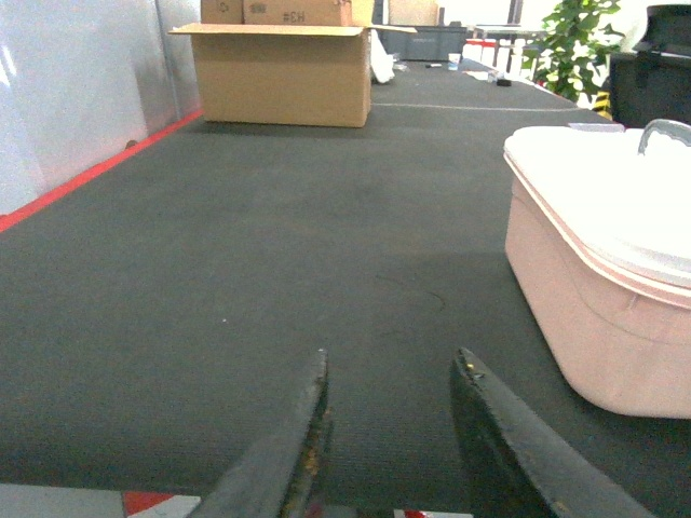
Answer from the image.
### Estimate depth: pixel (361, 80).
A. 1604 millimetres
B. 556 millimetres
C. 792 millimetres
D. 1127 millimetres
D

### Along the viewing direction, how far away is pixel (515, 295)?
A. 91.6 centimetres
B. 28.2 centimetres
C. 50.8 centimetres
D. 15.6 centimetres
C

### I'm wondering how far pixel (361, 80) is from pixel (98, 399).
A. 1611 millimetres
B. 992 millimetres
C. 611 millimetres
B

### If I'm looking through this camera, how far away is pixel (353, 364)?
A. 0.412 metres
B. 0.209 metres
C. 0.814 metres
A

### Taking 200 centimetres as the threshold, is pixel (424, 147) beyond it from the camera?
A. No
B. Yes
A

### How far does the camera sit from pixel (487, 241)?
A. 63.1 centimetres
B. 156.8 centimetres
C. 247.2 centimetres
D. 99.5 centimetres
A

